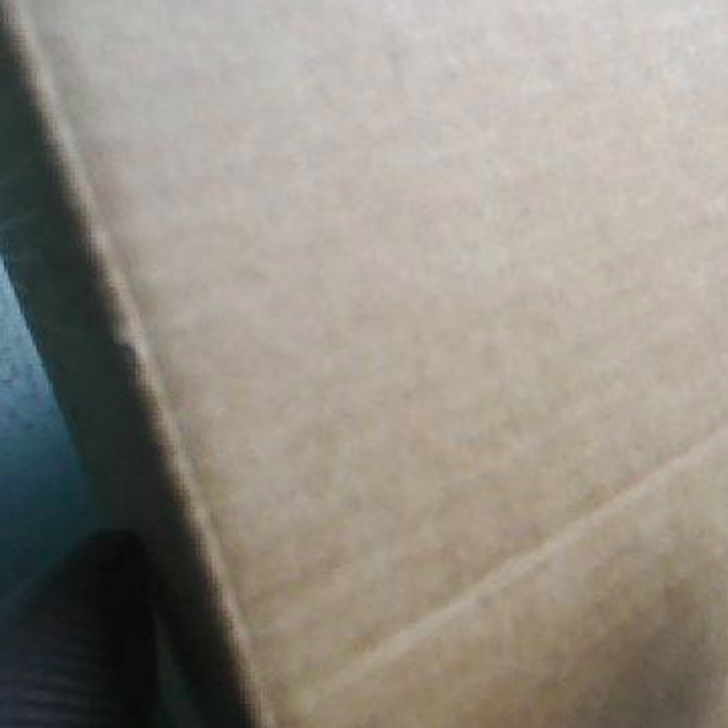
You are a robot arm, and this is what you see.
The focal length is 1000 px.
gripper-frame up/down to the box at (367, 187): up: 0.05 m
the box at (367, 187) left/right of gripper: left
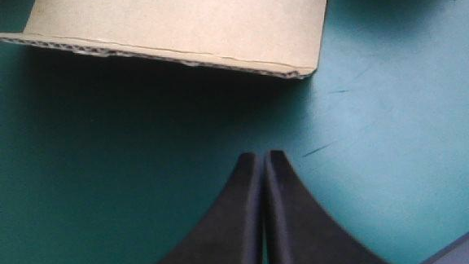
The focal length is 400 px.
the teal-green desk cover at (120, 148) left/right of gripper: left
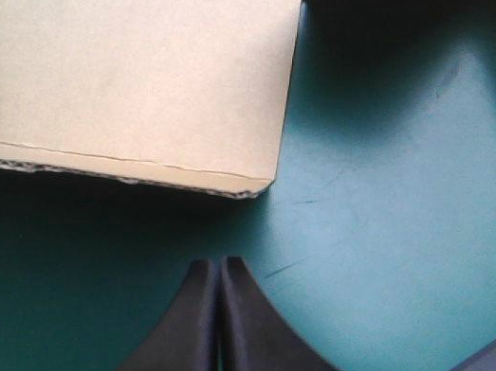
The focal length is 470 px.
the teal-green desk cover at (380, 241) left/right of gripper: right
